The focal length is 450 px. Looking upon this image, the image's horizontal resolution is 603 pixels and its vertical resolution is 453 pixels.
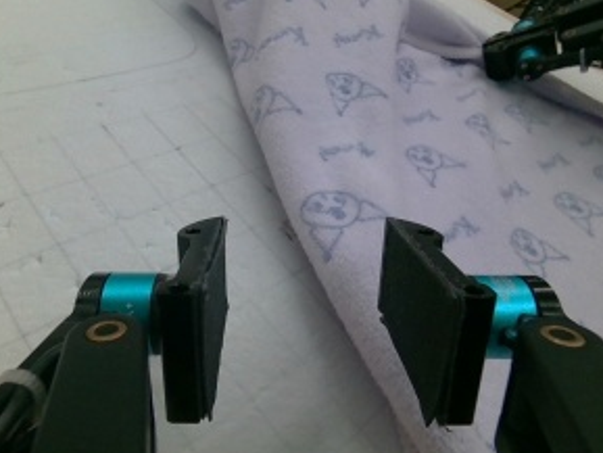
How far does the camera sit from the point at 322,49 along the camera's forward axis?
8.32 inches

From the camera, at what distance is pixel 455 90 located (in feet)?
0.942

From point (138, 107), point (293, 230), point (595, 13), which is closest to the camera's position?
point (293, 230)

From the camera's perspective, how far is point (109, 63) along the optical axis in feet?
0.669

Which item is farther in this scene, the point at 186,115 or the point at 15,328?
the point at 186,115

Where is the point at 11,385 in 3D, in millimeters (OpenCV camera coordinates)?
(-41, 22, 60)

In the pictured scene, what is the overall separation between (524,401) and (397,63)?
252mm

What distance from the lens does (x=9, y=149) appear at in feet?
0.495

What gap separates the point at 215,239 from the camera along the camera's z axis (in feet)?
0.292

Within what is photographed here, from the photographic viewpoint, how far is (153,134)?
7.07 inches

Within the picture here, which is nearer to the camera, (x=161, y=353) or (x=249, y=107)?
(x=161, y=353)

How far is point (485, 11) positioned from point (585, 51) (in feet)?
0.610

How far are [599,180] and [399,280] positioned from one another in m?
0.233

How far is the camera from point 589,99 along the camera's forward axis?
33.6 centimetres

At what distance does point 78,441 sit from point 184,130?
0.511 feet

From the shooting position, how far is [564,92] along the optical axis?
0.329 meters

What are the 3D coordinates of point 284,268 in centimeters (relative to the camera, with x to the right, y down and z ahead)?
(-0.6, 1.4, 15.4)

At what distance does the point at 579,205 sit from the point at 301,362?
0.187 meters

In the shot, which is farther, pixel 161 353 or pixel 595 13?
pixel 595 13

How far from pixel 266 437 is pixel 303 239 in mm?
64

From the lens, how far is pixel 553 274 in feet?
0.651

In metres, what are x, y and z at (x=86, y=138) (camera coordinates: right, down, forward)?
(-0.082, -0.034, 0.167)

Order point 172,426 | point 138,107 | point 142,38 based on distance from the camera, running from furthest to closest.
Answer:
point 142,38
point 138,107
point 172,426
